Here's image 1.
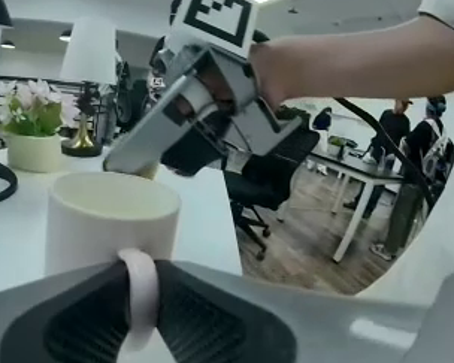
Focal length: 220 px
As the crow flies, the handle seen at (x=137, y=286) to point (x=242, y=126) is 15 centimetres.
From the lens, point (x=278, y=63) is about 20 centimetres away.
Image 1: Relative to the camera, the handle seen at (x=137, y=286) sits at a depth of 10 centimetres.
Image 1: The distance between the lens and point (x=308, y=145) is 174 centimetres.
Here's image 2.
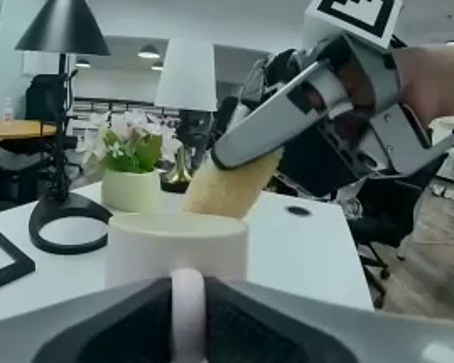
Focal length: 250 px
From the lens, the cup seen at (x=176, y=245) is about 11 centimetres away.
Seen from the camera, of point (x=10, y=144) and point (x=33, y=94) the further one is point (x=33, y=94).
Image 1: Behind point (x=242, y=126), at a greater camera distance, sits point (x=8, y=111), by 8 centimetres.
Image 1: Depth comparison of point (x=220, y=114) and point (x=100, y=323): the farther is point (x=220, y=114).
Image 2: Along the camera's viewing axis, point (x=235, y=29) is 349 centimetres out.
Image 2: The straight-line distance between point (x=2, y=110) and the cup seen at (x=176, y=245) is 296 centimetres.
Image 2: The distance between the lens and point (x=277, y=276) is 35 centimetres.
